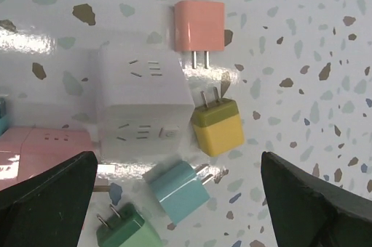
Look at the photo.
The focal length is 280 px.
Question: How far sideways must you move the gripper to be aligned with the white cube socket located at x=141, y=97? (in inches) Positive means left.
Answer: 0.9

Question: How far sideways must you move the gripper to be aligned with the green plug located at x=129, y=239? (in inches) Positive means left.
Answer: 1.8

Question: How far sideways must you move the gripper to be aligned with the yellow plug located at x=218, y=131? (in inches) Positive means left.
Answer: -1.2

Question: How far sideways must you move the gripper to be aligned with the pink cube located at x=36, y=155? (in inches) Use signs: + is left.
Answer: 3.6

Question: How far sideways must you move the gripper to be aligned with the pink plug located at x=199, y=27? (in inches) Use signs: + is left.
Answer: -0.6

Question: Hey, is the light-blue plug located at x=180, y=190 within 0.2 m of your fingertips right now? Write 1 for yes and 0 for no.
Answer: 1

